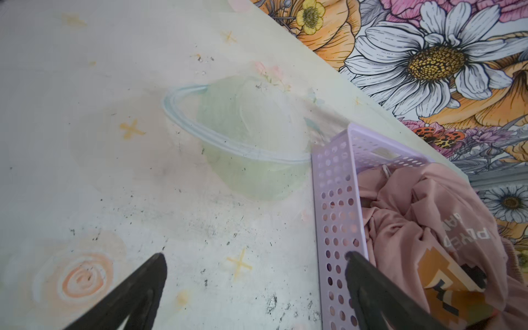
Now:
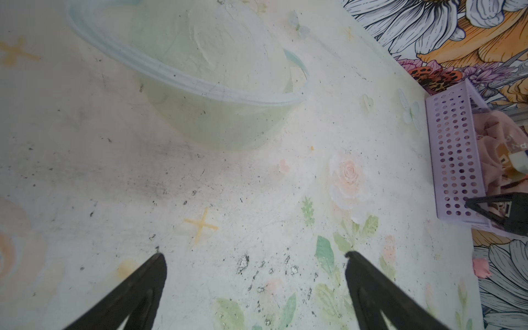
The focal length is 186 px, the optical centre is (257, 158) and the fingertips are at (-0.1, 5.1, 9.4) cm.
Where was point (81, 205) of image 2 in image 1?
[158, 240]
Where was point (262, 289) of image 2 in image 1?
out of view
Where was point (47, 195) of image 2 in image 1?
[138, 231]
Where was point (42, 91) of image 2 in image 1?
[142, 155]
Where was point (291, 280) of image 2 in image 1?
[313, 326]
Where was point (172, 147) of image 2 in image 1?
[221, 196]
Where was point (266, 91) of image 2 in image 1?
[290, 151]
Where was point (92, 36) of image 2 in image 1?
[175, 116]
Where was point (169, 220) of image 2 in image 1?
[216, 257]
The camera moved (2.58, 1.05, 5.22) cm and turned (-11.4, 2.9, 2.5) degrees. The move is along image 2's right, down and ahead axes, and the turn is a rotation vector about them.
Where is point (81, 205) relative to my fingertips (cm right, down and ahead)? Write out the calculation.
Same point in image 1: (158, 240)
Lens distortion: small
With the camera's turn undone = (158, 240) rotated by (11.4, -2.9, -2.5) degrees = (155, 205)
Shift in x = 155 - 81 = 74 px
Pixels from centre = 155 - 257 = -102 px
Depth = (focal length * move right - pixels from centre * move ahead) / shift = (186 * 2.58 - (-102) * 5.22) / 74 = (479.88 - (-532.44)) / 74 = 1012.32 / 74 = 13.7 cm
Right of the camera ≈ -13.0 cm
Down from the camera ≈ 3.2 cm
From the fingertips = (right, down, depth) - fingertips = (-13.0, 3.2, 13.7) - (-0.1, 5.1, 9.4) = (-12.9, -1.9, 4.3) cm
Between the fingers? no
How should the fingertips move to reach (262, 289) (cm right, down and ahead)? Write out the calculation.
Same point in image 1: out of view, so can't triangulate
Depth by eye ≈ 19.9 cm
Right of the camera ≈ 0.6 cm
Down from the camera ≈ 13.2 cm
From the fingertips = (right, down, depth) - fingertips = (0.6, 13.2, 19.9) - (-0.1, 5.1, 9.4) = (0.7, 8.1, 10.5) cm
Between the fingers? no
